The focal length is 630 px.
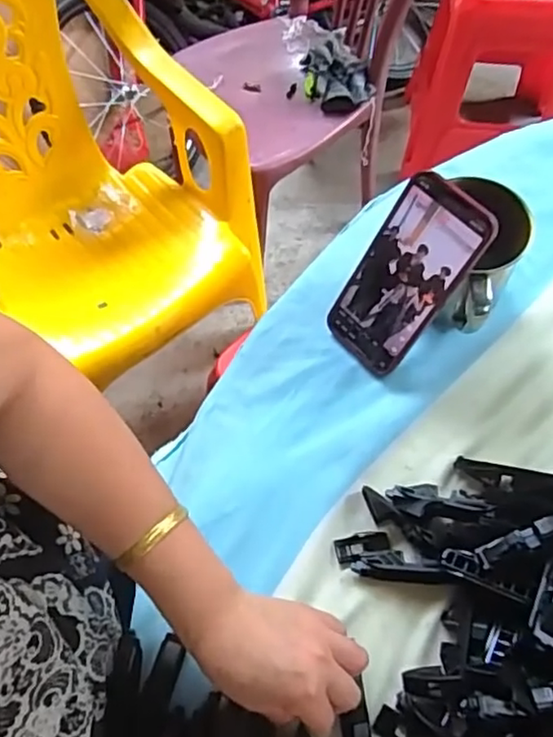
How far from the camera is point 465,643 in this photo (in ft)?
1.453

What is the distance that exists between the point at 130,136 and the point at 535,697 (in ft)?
5.594

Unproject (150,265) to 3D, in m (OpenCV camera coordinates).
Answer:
(-0.237, -0.194, 1.178)

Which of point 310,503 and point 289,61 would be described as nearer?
point 310,503

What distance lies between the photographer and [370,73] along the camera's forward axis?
1.255 meters

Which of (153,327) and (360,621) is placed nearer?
(360,621)

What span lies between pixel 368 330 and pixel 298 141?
2.645ft

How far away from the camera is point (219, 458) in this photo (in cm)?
52.3

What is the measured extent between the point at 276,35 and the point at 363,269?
108.9cm

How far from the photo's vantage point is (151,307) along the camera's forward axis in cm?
112.1

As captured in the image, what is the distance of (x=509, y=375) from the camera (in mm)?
547

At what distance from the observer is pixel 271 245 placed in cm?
170.9

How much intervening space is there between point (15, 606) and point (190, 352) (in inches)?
50.82

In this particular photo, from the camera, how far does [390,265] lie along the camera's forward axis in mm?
513

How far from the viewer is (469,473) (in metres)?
0.496

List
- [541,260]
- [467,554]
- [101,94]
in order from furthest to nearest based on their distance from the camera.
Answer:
[101,94] → [541,260] → [467,554]

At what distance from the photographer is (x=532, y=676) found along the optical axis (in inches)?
15.53

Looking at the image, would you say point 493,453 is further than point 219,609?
Yes

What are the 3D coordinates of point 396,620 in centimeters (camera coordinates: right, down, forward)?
(8.8, 18.6, 46.2)

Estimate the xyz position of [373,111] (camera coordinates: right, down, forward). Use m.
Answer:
(0.208, -0.551, 1.357)

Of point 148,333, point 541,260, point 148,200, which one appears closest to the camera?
point 541,260

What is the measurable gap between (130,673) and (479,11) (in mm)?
1452

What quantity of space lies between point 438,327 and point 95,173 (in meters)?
0.936
